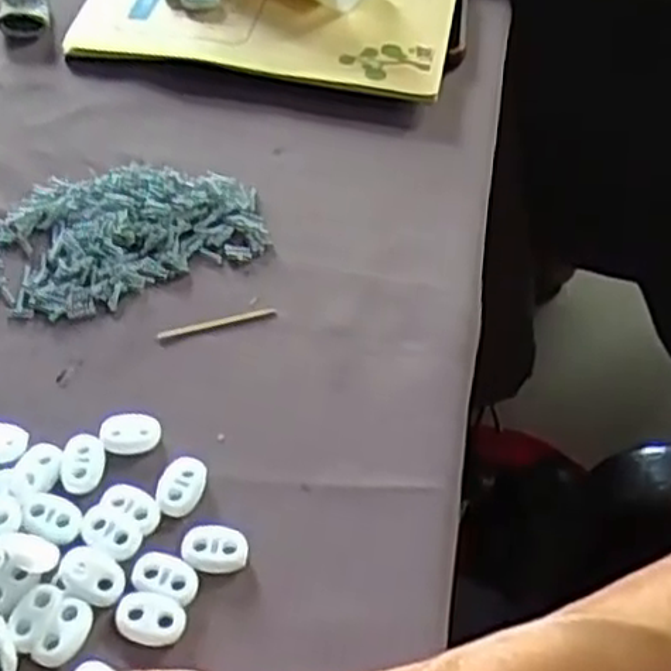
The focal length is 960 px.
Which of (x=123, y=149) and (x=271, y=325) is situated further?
(x=123, y=149)

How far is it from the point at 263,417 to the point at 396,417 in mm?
52

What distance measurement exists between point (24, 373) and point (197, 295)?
0.257 feet

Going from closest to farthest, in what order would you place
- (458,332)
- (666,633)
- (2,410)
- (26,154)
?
(666,633)
(2,410)
(458,332)
(26,154)

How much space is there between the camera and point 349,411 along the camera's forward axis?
0.377 m

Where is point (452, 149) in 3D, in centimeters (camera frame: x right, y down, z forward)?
(6.0, -9.5, 48.2)

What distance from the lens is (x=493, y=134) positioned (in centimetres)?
49.1

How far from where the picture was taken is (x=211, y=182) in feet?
1.474

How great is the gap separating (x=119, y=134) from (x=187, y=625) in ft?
0.870

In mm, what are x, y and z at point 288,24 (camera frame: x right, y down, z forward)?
(-26, -176, 529)

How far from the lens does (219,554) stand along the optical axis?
1.089 feet

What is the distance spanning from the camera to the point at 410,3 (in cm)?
54.9

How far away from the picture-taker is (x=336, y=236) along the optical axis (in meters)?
0.441

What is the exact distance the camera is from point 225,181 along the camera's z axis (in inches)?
17.79

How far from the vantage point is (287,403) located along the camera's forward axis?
38.0 centimetres

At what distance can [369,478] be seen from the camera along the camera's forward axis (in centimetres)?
35.9

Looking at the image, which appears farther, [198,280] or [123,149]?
[123,149]

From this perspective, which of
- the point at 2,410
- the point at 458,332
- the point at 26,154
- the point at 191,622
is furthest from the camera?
the point at 26,154

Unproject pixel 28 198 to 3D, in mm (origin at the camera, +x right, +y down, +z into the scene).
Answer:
(-144, -64, 440)

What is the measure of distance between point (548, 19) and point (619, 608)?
412 mm

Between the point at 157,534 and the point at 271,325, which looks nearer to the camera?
the point at 157,534

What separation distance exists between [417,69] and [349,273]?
0.147 metres

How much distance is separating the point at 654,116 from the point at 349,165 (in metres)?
0.267
